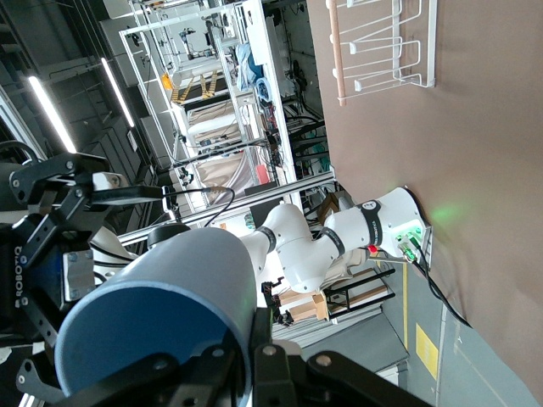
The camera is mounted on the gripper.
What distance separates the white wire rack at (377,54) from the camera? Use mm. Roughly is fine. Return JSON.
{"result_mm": 843}

